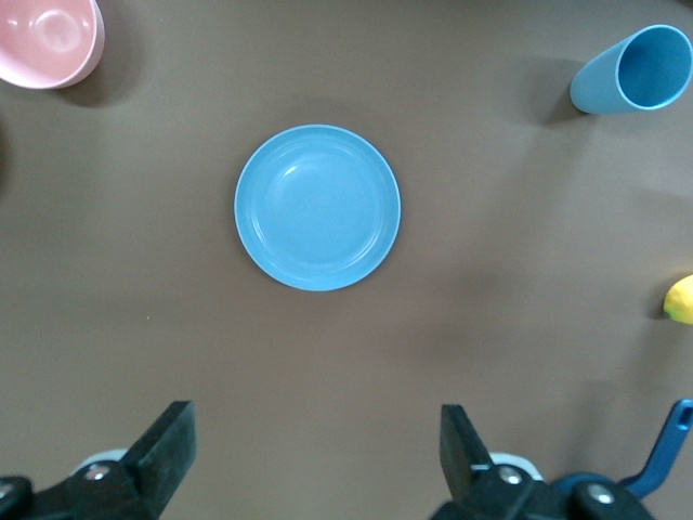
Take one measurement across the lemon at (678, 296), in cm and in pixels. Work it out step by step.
Physical span ≈ 5.3 cm
Edge pixels: (678, 281), (678, 321)
Apparent span = 321 - 281 = 40 px
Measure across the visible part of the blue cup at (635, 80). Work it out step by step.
Physical span ≈ 8.0 cm
Edge pixels: (615, 44), (653, 110)
Apparent span = √((653 - 615)² + (110 - 44)²) = 76 px
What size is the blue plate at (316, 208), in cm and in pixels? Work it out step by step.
Physical span ≈ 20.0 cm
Edge pixels: (235, 207), (400, 207)
Apparent span = 400 - 235 = 165 px
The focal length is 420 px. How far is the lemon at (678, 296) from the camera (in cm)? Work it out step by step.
Distance = focal length · physical span / apparent span = 420 · 5.3 / 40 = 55.6 cm
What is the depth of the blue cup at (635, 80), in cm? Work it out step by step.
Distance = focal length · physical span / apparent span = 420 · 8.0 / 76 = 44.2 cm
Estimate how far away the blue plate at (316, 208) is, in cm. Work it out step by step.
Distance = focal length · physical span / apparent span = 420 · 20.0 / 165 = 50.9 cm
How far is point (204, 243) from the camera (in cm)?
53.1
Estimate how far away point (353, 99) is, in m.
0.504
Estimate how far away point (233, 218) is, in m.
0.526
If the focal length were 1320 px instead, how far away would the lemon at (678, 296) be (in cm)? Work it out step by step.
Distance = focal length · physical span / apparent span = 1320 · 5.3 / 40 = 174.9 cm
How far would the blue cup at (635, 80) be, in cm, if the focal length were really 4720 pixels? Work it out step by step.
Distance = focal length · physical span / apparent span = 4720 · 8.0 / 76 = 496.8 cm
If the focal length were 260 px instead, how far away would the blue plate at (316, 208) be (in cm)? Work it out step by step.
Distance = focal length · physical span / apparent span = 260 · 20.0 / 165 = 31.5 cm
